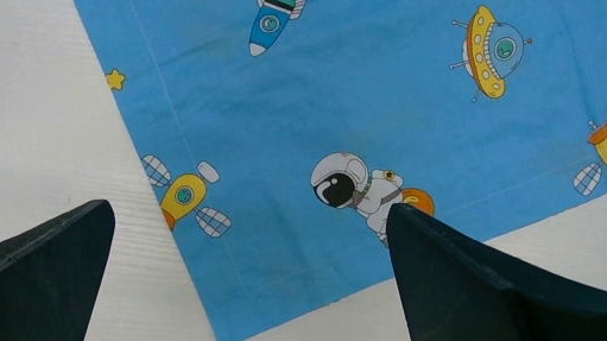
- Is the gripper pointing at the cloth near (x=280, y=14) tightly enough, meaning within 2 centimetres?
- No
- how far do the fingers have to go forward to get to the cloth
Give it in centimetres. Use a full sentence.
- For the fingertips to be even with the cloth, the arm must advance 15.8 centimetres.
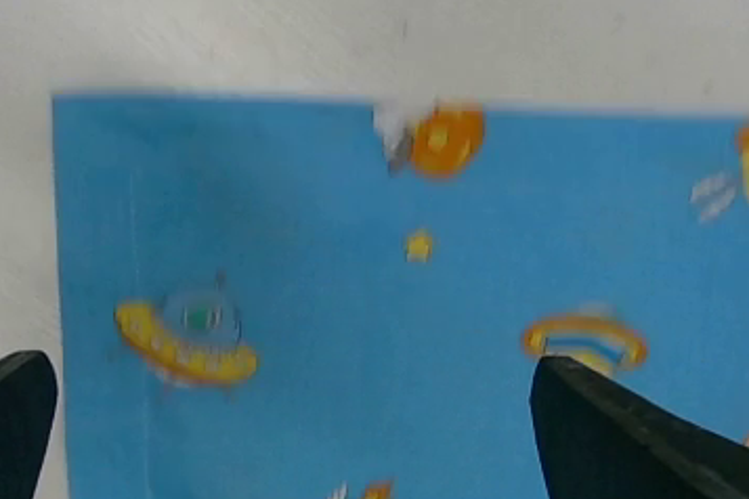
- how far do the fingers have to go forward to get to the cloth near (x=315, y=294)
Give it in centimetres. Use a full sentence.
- For the fingertips to be even with the cloth near (x=315, y=294), the arm must advance 11.7 centimetres.
